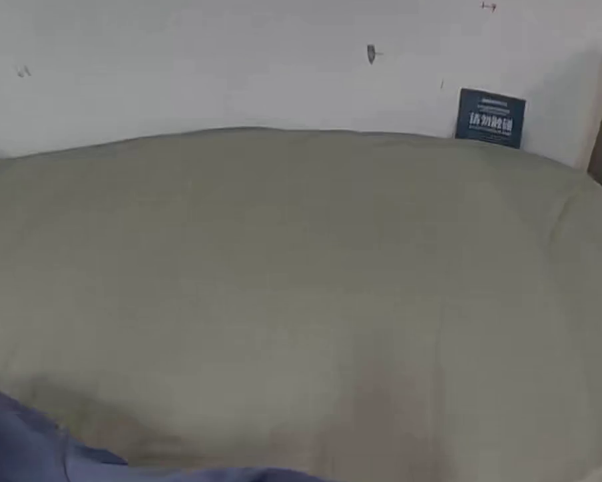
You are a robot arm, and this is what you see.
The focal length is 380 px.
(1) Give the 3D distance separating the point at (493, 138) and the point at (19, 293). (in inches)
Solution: 42.0 in
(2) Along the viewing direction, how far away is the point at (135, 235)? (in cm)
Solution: Roughly 54.5 cm.
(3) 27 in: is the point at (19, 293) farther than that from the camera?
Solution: no
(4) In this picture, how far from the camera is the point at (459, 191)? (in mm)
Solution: Maybe 641 mm.
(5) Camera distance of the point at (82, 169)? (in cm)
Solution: The camera is 80.3 cm from the point at (82, 169).
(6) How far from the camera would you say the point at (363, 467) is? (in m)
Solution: It's 0.269 m away.
